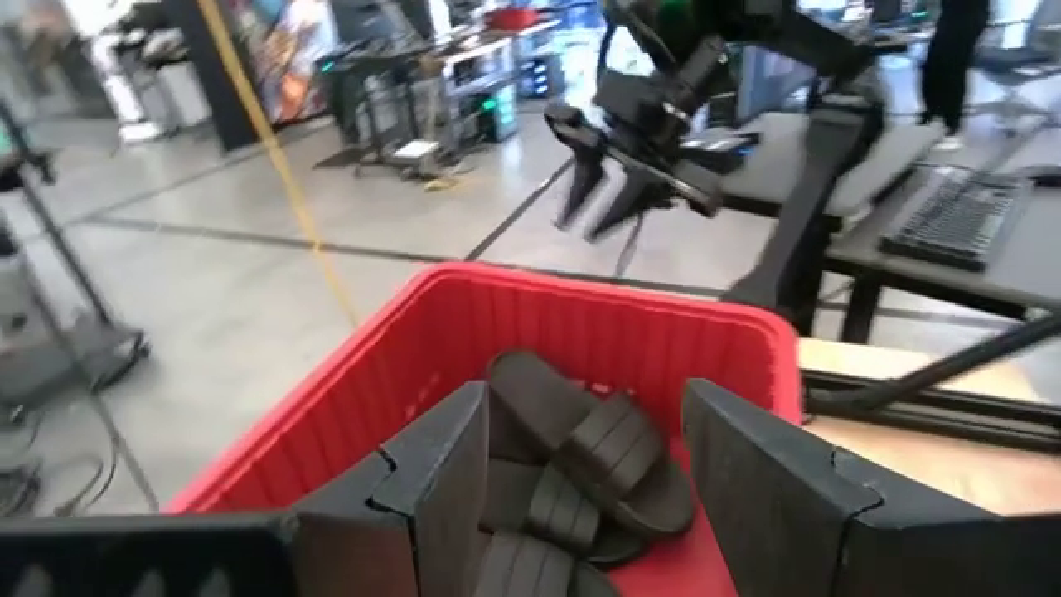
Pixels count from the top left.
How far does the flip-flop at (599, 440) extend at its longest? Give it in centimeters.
27.9 centimeters
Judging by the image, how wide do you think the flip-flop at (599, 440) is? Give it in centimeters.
10.5 centimeters
